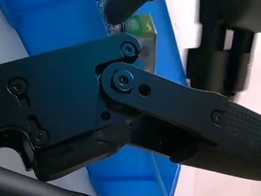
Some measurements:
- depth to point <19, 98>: 7cm
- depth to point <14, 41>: 25cm
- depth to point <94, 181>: 31cm
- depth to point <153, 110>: 8cm
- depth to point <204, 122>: 8cm
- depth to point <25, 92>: 8cm
